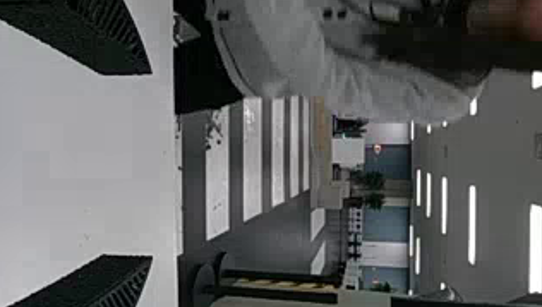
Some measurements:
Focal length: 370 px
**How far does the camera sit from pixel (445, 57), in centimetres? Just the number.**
68.3

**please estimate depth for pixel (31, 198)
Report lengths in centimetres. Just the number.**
39.2

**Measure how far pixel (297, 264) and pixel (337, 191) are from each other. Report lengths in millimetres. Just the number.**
1838

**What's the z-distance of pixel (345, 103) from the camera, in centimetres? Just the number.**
71.2

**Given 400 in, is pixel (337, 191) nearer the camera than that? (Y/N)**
Y

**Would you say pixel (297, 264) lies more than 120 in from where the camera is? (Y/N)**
Y

